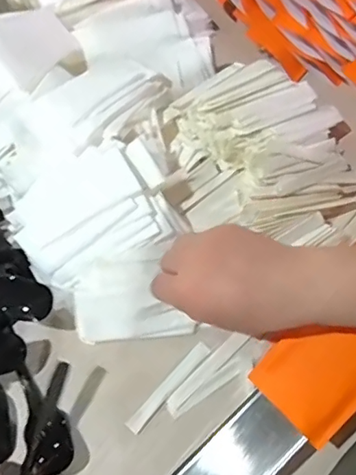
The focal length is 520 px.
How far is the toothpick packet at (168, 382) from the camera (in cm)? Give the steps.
Endpoints: (206, 344), (130, 430)
Physical span: about 9.8 cm
Span in pixels = sqrt((206 - 130)^2 + (430 - 344)^2) = 115 px
Distance = focal length * physical span / span in pixels = 520 * 9.8 / 115 = 44.3 cm
